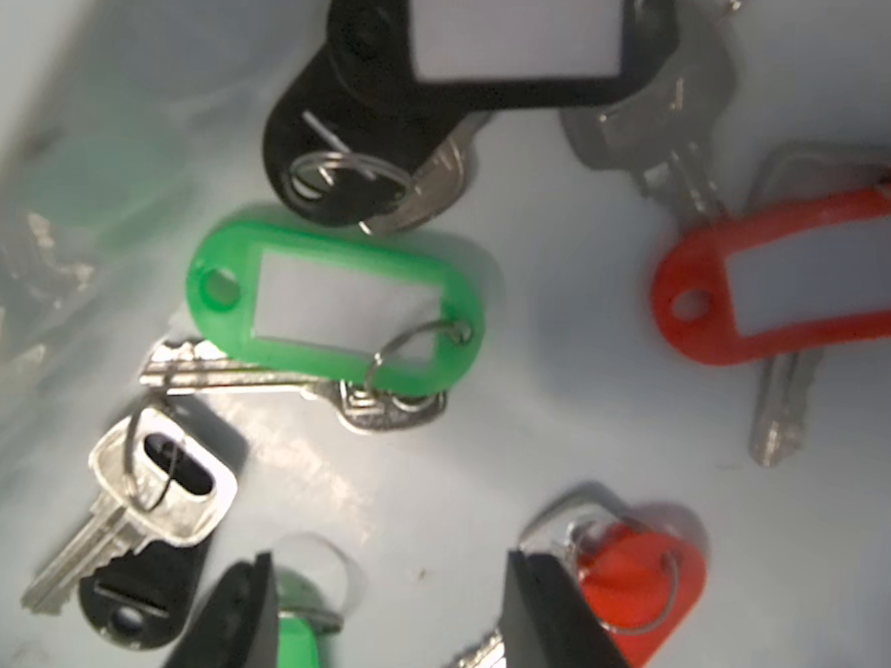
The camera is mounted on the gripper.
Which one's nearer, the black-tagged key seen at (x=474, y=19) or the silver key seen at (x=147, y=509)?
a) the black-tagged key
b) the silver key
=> a) the black-tagged key
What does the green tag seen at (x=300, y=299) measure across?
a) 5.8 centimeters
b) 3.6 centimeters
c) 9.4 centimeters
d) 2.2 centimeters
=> d) 2.2 centimeters
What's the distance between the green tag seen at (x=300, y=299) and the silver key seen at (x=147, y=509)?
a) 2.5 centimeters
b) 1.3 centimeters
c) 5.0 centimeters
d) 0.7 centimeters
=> c) 5.0 centimeters
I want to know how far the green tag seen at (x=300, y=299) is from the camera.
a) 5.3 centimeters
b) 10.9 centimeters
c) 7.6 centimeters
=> b) 10.9 centimeters
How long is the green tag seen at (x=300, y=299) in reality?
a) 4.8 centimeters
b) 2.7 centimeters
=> a) 4.8 centimeters
